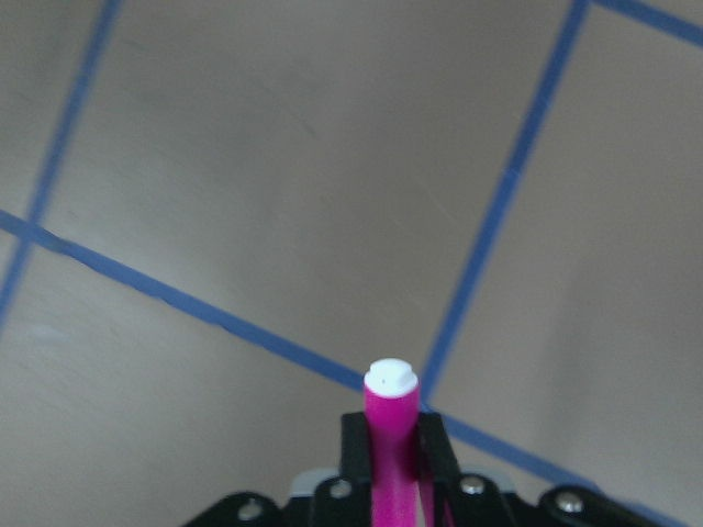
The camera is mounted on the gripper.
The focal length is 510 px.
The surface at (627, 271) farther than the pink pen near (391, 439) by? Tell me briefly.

Estimated 0.136 m.

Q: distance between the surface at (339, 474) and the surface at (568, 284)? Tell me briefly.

Close to 0.199 m.

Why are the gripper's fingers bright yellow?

The gripper's fingers are actually black, not yellow.

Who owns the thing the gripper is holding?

Can't tell from the photo

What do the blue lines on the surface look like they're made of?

Adhesive tape

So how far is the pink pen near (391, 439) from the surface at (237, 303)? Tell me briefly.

Around 0.170 m.

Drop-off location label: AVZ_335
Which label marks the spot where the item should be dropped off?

The drop-off location label is AVZ_335.

